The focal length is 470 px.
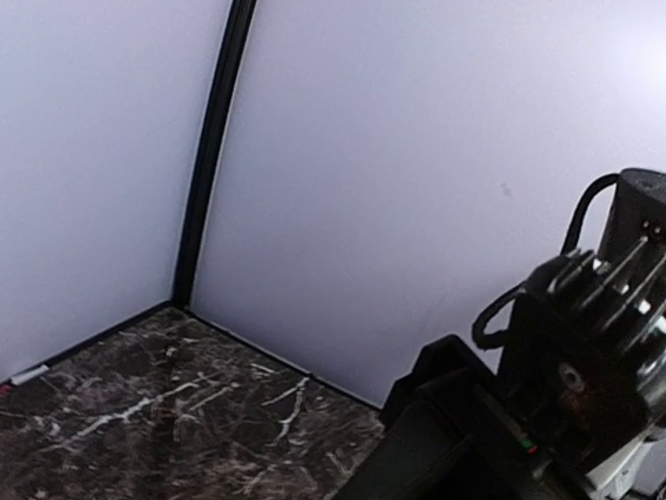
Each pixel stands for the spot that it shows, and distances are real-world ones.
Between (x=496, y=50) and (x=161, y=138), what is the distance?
53.7 cm

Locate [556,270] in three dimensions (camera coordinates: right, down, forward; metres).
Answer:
(0.041, 0.003, 0.079)

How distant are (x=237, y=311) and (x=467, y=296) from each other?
0.440 meters

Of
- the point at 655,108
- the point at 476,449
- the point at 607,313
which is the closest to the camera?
the point at 607,313

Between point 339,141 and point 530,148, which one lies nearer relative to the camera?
point 530,148

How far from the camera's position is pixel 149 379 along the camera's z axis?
0.647 m

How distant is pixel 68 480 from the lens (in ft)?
1.430

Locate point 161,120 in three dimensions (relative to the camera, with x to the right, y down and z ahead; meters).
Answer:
(-0.273, -0.210, 0.708)

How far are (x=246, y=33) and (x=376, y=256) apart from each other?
44.9 cm

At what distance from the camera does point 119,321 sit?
0.780 metres

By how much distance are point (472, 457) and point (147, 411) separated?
0.569m

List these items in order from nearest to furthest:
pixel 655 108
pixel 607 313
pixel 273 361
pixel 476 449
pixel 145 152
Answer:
pixel 607 313
pixel 476 449
pixel 655 108
pixel 145 152
pixel 273 361

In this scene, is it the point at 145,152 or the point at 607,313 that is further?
the point at 145,152

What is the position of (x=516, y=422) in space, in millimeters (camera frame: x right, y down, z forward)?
(59, 54, 136)

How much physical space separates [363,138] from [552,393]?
0.674 m

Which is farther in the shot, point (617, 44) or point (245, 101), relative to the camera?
point (245, 101)

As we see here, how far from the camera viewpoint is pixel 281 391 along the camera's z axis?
0.719 meters

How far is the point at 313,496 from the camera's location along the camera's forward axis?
0.536 meters

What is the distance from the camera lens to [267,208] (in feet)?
2.720

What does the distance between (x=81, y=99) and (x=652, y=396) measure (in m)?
0.652

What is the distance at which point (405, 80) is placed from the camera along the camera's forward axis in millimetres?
686

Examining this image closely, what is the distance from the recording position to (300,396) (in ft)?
2.374

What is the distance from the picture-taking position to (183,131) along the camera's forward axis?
76.8 centimetres
